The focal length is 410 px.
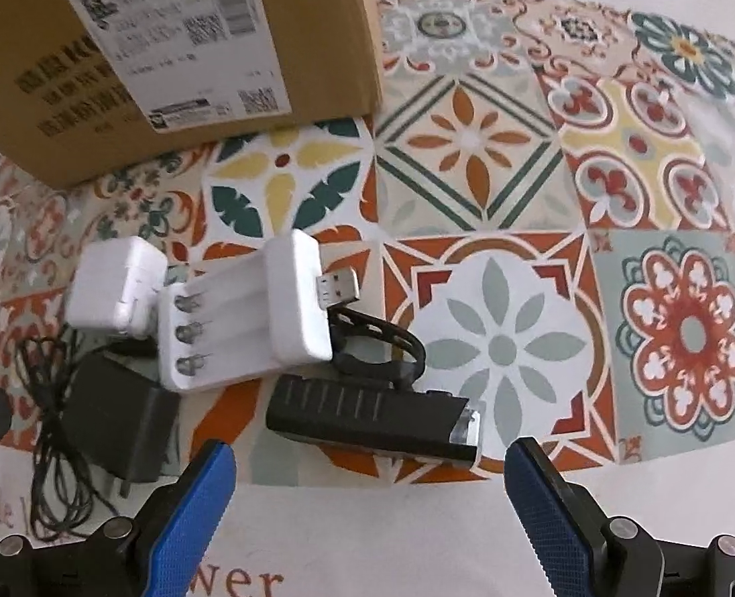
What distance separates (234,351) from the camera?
0.15 metres

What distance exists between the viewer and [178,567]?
6.6 centimetres

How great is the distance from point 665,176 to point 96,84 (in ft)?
0.92

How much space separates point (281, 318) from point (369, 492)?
0.07m

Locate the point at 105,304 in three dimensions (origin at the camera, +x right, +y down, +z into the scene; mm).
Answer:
(-115, 0, 156)

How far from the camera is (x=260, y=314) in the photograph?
0.15m

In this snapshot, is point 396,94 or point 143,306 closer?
point 143,306

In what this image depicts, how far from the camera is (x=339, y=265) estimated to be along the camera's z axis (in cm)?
17.3

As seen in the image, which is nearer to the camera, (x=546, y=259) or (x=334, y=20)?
(x=334, y=20)

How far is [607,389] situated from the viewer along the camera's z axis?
141mm

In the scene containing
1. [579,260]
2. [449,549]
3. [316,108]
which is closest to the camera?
[449,549]

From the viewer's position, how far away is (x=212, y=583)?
0.459 ft

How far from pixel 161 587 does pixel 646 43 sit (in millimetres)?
354

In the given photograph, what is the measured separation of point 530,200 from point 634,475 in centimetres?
12.4

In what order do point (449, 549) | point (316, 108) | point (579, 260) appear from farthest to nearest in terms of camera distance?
1. point (316, 108)
2. point (579, 260)
3. point (449, 549)

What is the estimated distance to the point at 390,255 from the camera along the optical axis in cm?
17.1

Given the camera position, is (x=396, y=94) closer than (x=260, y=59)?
No

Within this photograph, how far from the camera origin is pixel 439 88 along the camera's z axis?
197 mm

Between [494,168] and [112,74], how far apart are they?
0.18 metres

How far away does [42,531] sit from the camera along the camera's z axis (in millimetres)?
158

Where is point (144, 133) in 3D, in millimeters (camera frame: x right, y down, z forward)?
(-118, -91, 186)

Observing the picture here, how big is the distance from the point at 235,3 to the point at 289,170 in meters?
0.09

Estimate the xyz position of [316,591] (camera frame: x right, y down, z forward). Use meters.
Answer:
(-0.021, 0.116, 0.134)
